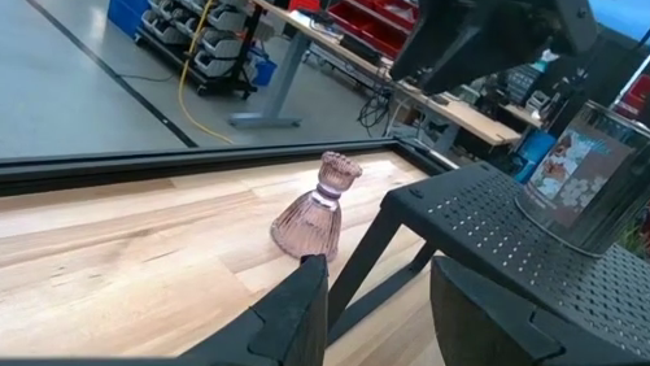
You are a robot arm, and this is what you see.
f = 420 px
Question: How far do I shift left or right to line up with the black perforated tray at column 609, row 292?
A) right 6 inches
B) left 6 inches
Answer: A)

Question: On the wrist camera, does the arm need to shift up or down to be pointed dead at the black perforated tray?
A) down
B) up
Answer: A)

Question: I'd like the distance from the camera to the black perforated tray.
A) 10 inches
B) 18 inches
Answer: A)

